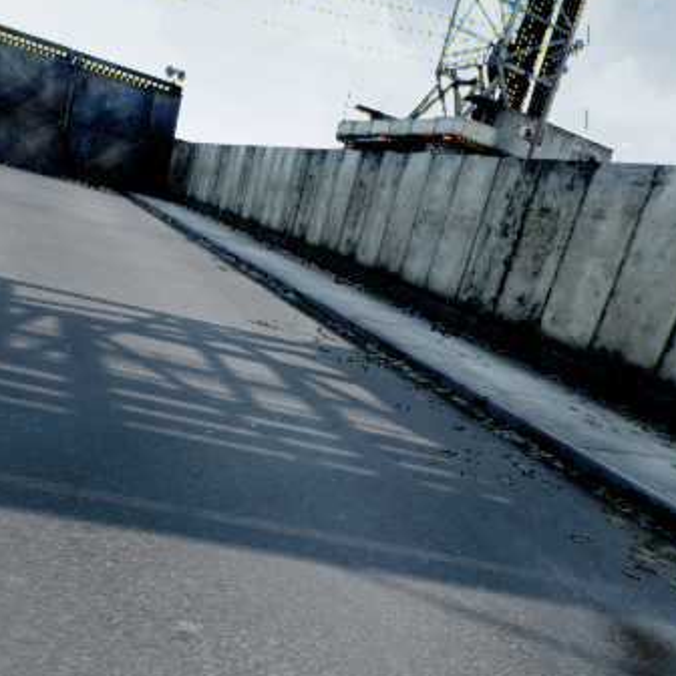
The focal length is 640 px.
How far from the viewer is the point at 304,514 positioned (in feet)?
12.5

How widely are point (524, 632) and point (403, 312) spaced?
10747mm

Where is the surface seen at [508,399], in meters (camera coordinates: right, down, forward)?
(2.06, 0.78, 7.90)

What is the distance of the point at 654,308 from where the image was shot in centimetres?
937

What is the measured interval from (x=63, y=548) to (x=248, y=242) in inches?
790

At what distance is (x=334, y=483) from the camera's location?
4386 mm

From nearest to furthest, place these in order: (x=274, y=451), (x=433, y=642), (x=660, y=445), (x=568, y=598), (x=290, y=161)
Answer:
(x=433, y=642) → (x=568, y=598) → (x=274, y=451) → (x=660, y=445) → (x=290, y=161)

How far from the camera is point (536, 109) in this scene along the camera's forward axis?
36877 mm

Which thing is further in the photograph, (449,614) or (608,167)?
(608,167)

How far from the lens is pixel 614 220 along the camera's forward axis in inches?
406

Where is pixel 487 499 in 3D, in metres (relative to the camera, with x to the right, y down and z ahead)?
(1.15, 1.26, 4.89)

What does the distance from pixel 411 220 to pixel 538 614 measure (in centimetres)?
1281

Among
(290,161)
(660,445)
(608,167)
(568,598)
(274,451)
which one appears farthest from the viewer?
(290,161)

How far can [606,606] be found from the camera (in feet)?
12.1

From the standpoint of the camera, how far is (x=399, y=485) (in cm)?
468

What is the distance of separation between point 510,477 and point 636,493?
1.17 m

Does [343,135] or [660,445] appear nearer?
[660,445]

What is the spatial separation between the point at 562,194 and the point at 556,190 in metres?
0.18

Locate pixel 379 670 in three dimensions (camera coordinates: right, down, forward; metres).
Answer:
(0.17, 1.40, 2.57)

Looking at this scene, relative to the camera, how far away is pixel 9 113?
33.6 metres

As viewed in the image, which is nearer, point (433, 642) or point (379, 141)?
point (433, 642)

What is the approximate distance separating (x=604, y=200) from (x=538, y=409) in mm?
4449

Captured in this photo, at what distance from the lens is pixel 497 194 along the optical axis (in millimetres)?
12883
